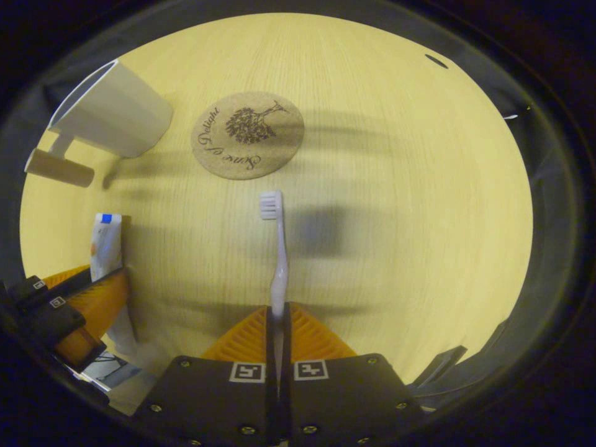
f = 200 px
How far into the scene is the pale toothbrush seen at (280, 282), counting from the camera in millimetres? 139 mm
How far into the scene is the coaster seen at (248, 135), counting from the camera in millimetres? 144 mm
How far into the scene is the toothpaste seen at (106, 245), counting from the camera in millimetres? 111 mm
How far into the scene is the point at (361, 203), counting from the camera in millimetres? 149 mm
